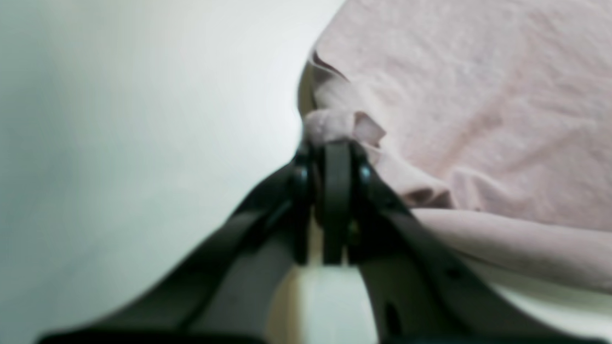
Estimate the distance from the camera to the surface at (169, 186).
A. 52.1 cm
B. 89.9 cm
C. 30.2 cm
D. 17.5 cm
D
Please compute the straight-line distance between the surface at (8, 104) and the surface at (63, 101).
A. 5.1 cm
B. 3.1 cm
B
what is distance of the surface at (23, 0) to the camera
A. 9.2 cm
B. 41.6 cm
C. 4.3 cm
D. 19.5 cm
D
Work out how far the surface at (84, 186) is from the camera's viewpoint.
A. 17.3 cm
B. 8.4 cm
A
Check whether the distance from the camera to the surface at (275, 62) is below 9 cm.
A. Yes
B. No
B
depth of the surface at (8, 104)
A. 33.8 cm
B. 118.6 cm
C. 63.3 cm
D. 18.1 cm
D
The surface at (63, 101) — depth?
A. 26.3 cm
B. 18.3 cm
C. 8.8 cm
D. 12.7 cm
B
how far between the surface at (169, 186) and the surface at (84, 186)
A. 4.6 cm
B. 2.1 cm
A
